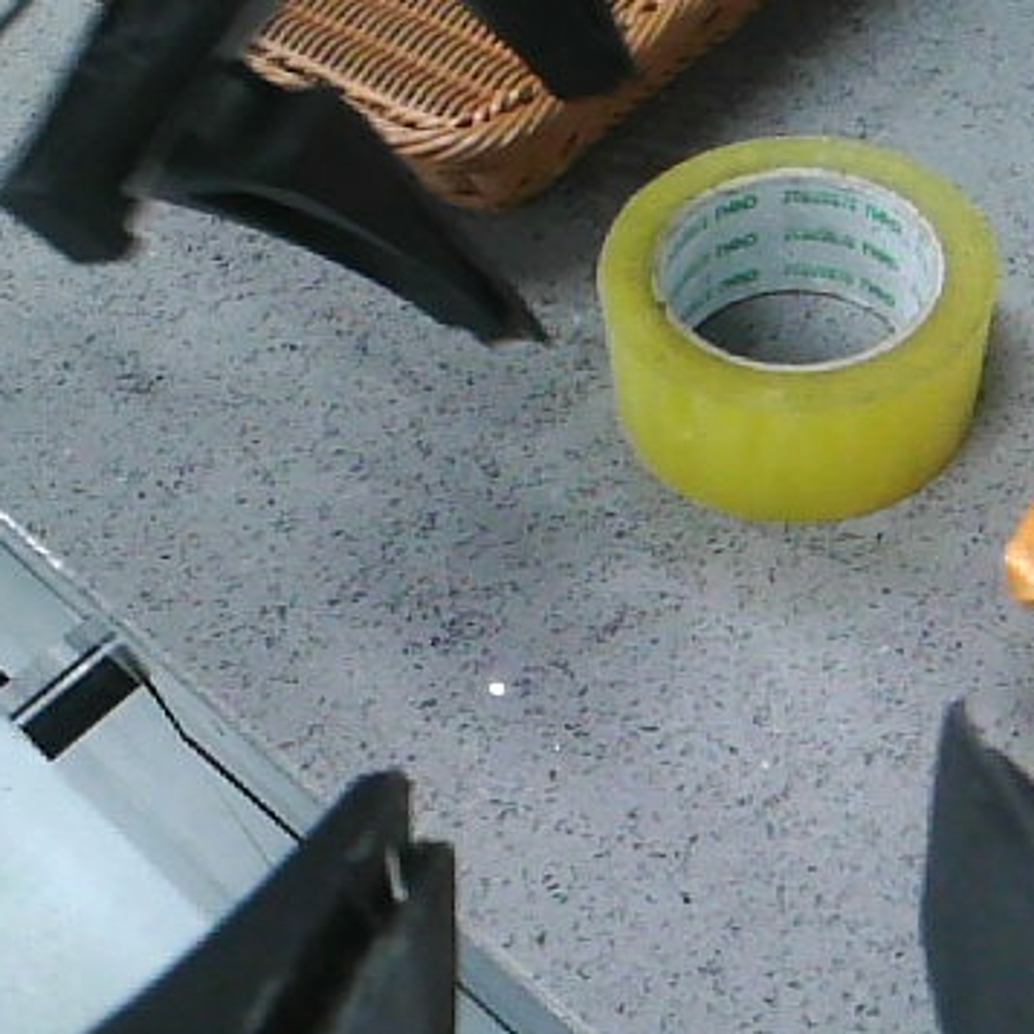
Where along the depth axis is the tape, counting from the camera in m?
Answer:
0.433 metres
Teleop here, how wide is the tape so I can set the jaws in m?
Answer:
0.101 metres
